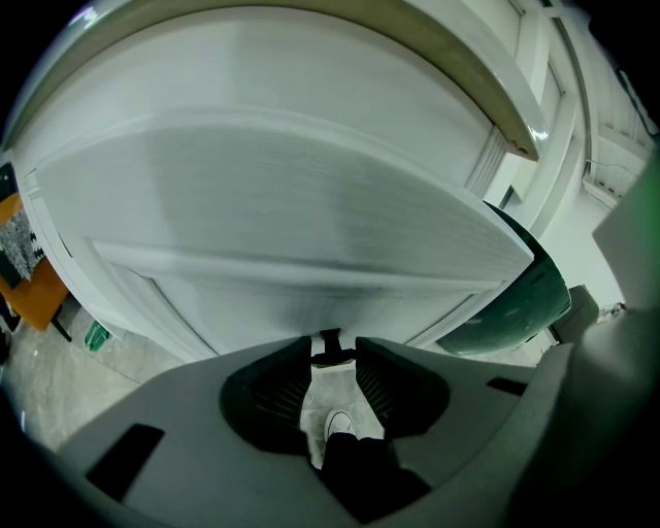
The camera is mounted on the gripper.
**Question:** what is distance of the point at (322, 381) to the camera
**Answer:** 484 millimeters

